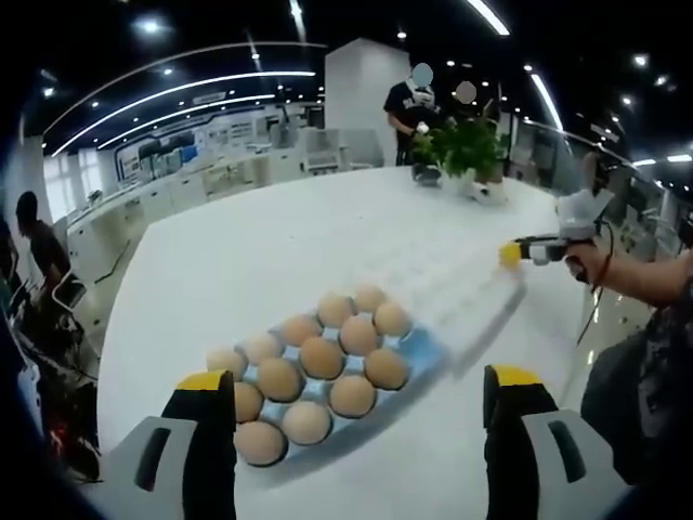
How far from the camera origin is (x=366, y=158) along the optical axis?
7.071ft

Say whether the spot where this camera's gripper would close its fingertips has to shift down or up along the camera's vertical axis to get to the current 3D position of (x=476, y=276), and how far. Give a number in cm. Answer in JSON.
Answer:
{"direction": "up", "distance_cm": 2.8}

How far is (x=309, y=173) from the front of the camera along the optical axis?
2690 mm

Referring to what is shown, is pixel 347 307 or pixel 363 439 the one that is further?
pixel 347 307

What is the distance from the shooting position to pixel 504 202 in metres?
0.823

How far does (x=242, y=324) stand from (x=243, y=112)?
633.4 centimetres

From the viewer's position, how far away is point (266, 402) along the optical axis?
0.575 ft

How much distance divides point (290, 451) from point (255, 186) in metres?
2.937

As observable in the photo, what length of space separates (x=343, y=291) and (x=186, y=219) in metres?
0.735

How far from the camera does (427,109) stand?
130.7cm

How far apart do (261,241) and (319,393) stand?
423 mm

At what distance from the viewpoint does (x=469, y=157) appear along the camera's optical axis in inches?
28.01

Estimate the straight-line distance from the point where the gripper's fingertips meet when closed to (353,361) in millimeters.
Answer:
105

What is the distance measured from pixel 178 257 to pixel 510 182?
1901mm

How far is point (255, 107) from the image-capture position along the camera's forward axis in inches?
177.11

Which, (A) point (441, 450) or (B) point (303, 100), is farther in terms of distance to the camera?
(B) point (303, 100)

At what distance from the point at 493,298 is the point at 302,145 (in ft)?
10.156

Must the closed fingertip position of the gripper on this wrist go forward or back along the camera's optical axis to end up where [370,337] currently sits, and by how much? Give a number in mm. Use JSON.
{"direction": "forward", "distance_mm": 112}

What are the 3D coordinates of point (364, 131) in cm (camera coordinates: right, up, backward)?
(9.8, 137.9, -212.4)

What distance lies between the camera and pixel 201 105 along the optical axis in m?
3.799

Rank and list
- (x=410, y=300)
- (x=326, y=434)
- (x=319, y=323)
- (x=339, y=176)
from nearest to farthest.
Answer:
(x=326, y=434), (x=319, y=323), (x=410, y=300), (x=339, y=176)

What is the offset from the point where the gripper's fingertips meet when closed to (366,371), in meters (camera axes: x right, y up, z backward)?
(0.013, -0.051, -0.078)

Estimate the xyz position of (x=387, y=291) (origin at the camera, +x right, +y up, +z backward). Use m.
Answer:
(0.046, -0.040, -0.324)

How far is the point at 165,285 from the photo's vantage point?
371mm

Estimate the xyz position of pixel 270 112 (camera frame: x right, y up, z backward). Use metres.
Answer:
(-2.174, 3.884, -4.677)

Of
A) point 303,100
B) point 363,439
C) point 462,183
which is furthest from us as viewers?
point 303,100

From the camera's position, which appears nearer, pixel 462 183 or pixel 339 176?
pixel 462 183
